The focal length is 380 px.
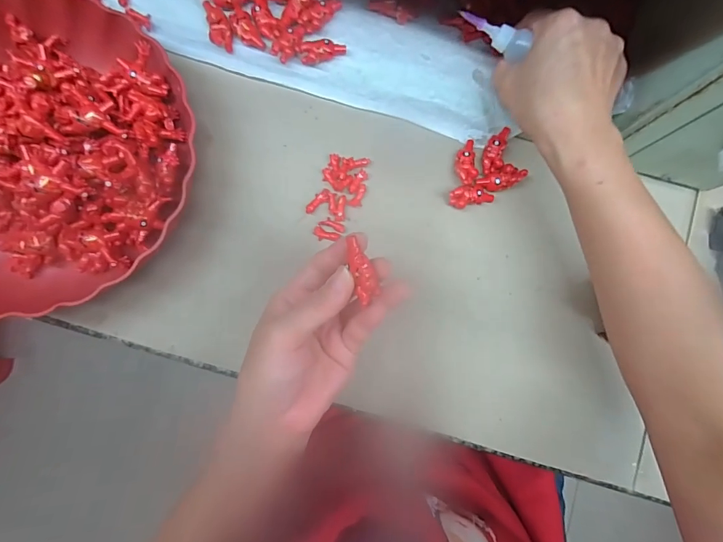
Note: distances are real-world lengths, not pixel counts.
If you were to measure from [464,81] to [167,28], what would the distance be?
0.26 metres

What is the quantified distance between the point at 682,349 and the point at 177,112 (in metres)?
0.41

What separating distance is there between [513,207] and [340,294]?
19.0 cm

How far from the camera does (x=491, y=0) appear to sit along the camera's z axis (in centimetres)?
32.5

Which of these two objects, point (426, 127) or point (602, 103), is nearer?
point (602, 103)

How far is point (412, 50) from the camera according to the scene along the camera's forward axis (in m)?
0.33

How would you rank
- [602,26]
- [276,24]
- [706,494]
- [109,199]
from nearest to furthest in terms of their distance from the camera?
[706,494] → [602,26] → [109,199] → [276,24]

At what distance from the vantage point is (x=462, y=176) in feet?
1.08

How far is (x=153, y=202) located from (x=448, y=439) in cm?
30.6

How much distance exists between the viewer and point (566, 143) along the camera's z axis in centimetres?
25.5

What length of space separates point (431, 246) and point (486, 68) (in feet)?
0.53

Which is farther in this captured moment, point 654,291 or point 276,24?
point 276,24

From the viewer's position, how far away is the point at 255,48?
0.33m

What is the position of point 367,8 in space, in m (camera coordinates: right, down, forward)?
(0.005, -0.228, 0.333)

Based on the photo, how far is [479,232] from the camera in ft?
1.10

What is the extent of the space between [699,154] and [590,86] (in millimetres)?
125

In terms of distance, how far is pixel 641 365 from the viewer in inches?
10.12

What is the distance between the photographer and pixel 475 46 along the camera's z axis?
0.33 metres

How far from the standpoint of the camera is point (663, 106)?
26.6cm

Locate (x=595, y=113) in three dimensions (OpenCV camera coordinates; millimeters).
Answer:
(153, -104, 252)

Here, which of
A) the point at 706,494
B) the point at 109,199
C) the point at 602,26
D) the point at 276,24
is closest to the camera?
the point at 706,494

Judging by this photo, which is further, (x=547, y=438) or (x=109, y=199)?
(x=547, y=438)

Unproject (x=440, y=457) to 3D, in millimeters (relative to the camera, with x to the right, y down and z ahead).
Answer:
(65, 153, 315)
